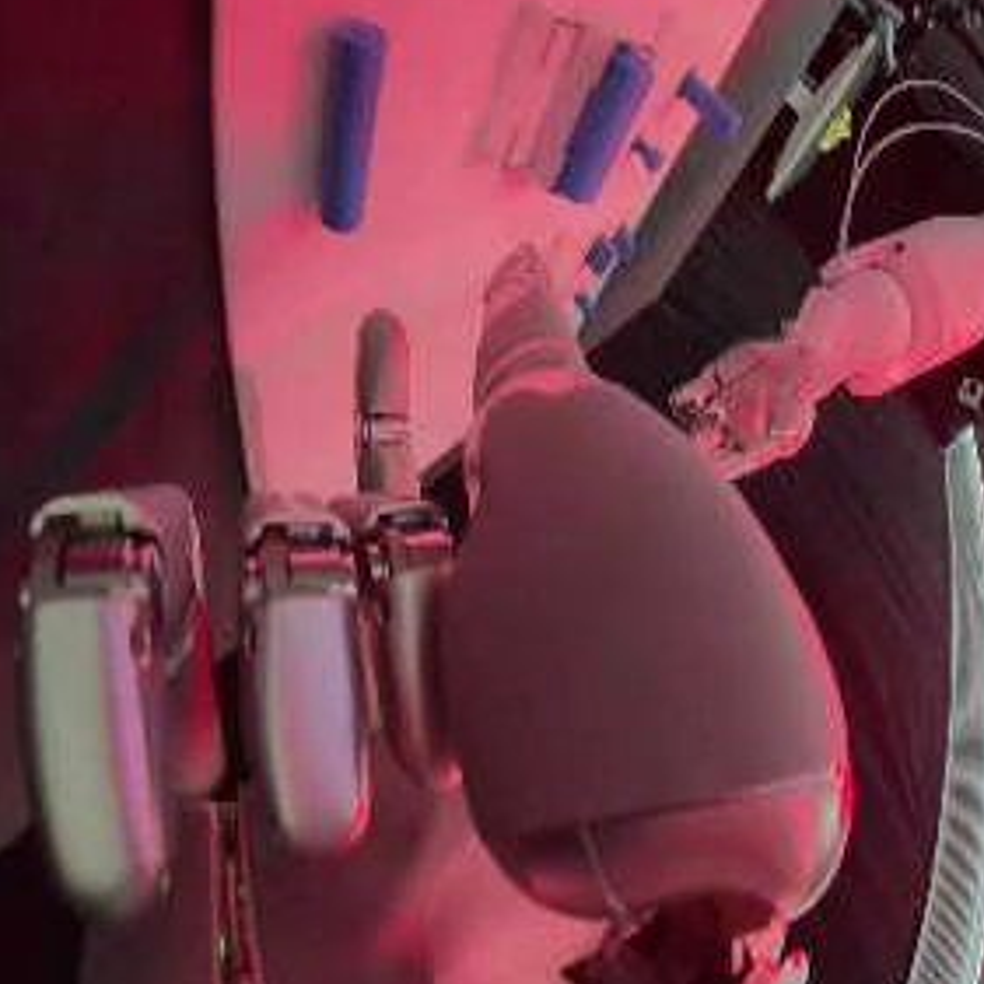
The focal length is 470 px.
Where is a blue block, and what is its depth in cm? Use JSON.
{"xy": [351, 47], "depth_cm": 9.8}
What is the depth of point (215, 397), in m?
0.17
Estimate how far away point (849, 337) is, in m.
0.34
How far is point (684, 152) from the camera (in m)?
0.38
